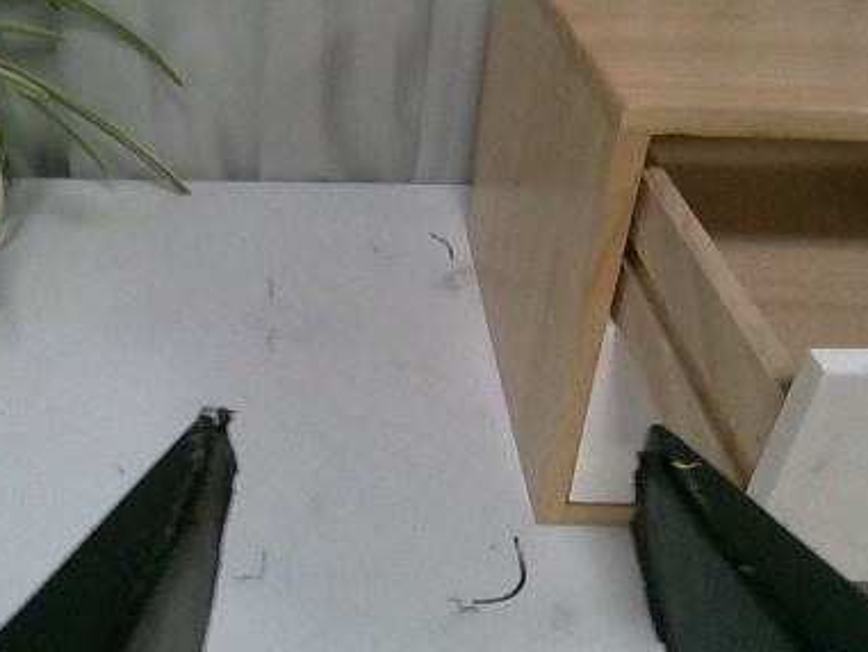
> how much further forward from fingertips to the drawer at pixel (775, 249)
roughly 0.259 m
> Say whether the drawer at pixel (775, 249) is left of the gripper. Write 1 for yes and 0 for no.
0
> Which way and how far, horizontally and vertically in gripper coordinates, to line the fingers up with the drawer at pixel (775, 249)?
right 0.183 m, down 0.136 m
